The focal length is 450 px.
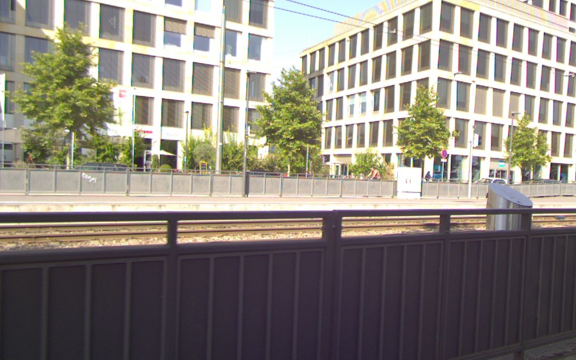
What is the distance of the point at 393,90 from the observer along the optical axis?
49983 mm

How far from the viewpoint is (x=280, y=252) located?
538 cm

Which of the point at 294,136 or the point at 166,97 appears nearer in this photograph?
the point at 294,136

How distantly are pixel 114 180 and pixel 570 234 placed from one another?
44.7ft

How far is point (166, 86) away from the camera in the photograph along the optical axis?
44.9m

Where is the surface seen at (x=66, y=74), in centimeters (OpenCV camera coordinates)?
(-1152, -531, 2518)

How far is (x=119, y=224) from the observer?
1093cm

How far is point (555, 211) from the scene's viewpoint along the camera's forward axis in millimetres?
17637

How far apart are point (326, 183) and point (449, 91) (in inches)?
1254

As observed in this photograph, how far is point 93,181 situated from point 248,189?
5.37 m

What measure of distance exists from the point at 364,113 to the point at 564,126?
25.7 meters

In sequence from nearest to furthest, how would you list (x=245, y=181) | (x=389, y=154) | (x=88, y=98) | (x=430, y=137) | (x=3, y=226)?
(x=3, y=226)
(x=245, y=181)
(x=88, y=98)
(x=430, y=137)
(x=389, y=154)

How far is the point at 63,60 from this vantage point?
81.7 ft

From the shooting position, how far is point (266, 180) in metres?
18.3

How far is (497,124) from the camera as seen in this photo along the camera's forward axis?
49821 millimetres

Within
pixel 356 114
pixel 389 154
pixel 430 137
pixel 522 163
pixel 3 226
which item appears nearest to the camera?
pixel 3 226

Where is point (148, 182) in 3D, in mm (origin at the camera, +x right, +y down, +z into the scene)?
(-4793, 97, 16369)

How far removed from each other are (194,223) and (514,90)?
166 ft

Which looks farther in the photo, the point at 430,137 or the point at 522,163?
the point at 522,163

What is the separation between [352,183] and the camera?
2004 centimetres

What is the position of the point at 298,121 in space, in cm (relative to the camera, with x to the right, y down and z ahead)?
(72, -354, 2892)

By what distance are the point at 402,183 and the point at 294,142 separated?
1064cm

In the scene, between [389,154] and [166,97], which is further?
[389,154]
